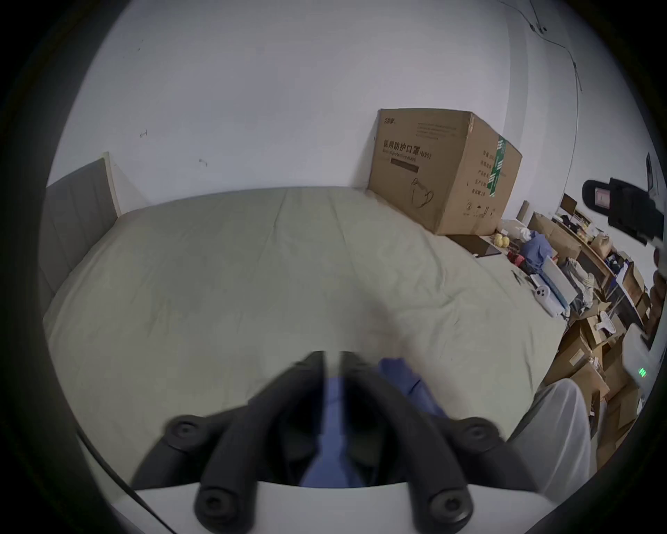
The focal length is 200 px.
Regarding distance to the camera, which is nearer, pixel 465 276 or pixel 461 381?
pixel 461 381

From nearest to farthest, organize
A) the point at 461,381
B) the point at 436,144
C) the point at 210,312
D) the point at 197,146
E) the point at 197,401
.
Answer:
1. the point at 197,401
2. the point at 461,381
3. the point at 210,312
4. the point at 436,144
5. the point at 197,146

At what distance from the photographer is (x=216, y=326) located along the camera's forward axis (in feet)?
0.94

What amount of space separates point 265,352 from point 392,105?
128.0cm

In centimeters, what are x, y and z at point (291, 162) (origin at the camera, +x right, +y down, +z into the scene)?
(-21.8, -54.7, 91.4)

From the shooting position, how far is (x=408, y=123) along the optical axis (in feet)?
2.32

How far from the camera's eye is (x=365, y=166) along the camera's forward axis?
3.460 feet

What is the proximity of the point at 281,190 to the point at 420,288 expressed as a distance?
776 millimetres

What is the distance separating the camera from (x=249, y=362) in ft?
0.82

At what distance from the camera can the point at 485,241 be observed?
2.526ft

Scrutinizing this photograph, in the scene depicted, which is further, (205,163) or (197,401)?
(205,163)

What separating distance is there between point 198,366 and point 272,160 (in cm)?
95.6

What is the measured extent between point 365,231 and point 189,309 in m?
0.54

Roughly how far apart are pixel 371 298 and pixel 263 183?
33.92 inches

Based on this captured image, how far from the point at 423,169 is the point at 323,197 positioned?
460 mm

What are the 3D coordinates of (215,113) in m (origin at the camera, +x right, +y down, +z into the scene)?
(-0.556, -0.720, 0.621)

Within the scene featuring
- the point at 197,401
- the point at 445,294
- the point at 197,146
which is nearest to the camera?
the point at 197,401

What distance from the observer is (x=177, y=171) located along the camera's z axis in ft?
2.32

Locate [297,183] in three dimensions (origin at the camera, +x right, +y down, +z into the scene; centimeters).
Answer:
(-19.6, -45.6, 99.7)

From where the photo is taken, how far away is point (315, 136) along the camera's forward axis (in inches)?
34.08

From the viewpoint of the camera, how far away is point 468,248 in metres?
0.66

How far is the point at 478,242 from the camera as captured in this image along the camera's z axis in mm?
737

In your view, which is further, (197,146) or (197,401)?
(197,146)
